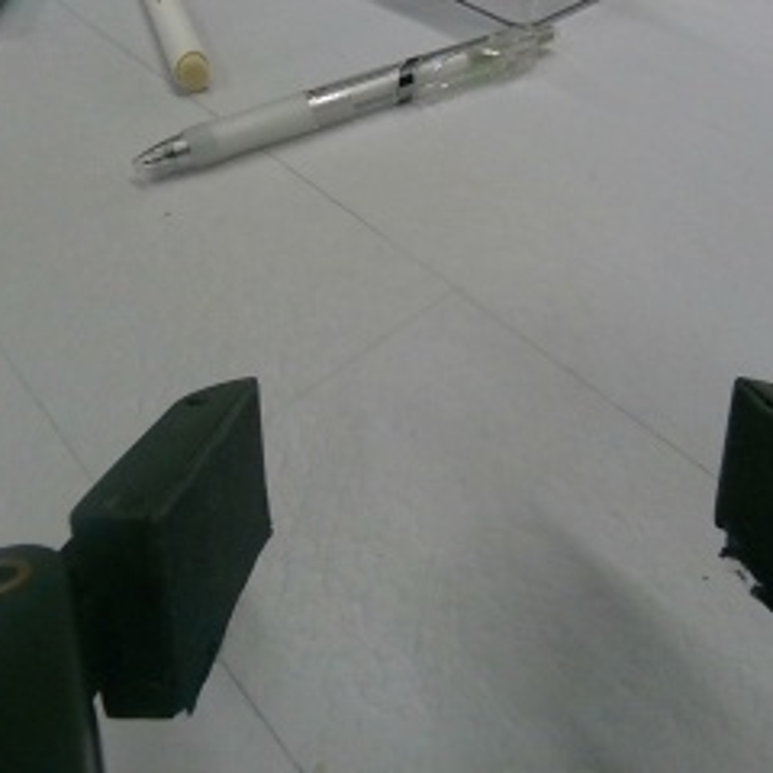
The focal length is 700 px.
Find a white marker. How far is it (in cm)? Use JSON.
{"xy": [178, 40], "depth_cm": 23.5}
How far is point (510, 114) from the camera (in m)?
0.224
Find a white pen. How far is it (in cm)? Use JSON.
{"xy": [429, 75], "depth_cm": 22.8}
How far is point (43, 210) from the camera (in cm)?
19.8
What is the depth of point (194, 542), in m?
0.073
